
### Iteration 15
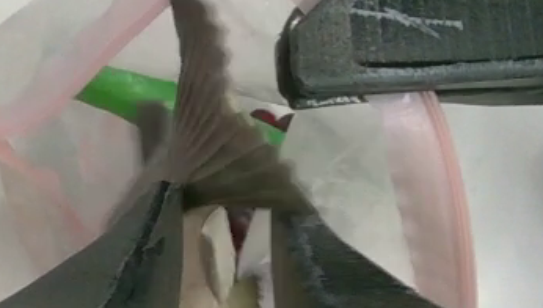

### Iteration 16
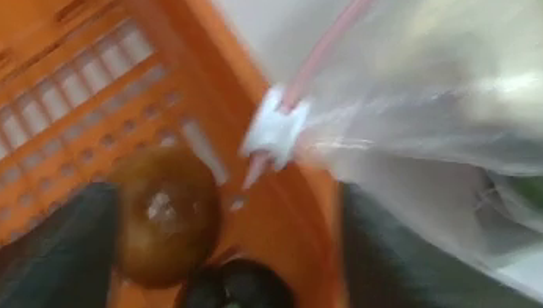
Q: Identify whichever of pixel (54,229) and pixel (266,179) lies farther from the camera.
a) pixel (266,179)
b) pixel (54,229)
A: a) pixel (266,179)
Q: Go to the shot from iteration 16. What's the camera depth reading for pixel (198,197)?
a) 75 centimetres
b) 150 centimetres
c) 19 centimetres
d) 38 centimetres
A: d) 38 centimetres
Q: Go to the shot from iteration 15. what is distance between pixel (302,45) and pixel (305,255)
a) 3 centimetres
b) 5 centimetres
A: b) 5 centimetres
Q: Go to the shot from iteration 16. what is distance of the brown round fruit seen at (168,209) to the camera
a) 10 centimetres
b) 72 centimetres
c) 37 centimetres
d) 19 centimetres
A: c) 37 centimetres
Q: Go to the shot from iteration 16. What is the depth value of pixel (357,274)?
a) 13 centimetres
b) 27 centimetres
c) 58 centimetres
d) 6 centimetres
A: a) 13 centimetres
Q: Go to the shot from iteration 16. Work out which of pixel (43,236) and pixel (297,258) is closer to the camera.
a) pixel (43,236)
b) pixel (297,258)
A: a) pixel (43,236)
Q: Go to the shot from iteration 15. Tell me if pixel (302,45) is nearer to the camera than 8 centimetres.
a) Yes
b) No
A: b) No
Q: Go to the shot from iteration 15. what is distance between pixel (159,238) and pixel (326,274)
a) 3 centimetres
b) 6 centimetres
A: a) 3 centimetres
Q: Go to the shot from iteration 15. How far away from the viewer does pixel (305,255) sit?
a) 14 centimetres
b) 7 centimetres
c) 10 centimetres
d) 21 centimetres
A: c) 10 centimetres
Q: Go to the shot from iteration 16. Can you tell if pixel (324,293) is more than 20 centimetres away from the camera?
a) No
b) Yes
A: b) Yes
